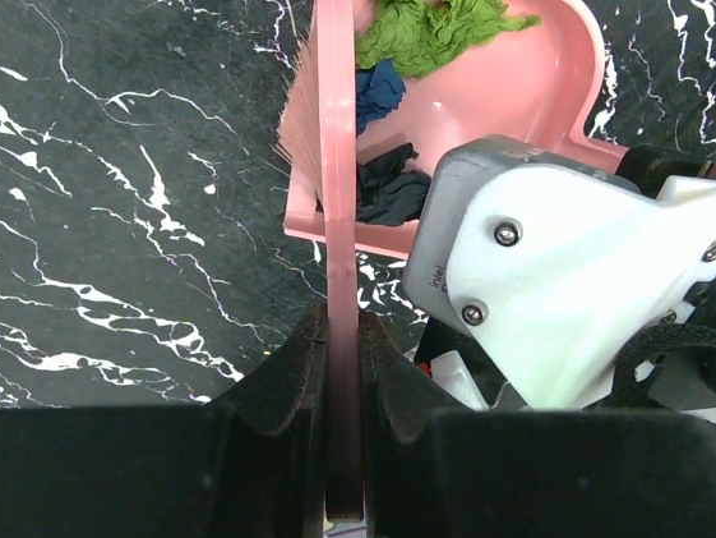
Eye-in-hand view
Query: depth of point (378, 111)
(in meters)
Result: 0.24 meters
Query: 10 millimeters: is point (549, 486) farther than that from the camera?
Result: yep
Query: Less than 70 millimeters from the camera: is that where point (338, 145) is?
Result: nope
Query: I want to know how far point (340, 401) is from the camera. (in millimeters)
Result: 116 millimeters
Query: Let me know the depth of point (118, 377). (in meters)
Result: 0.33 meters
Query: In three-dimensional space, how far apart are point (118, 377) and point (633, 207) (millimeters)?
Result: 328 millimeters
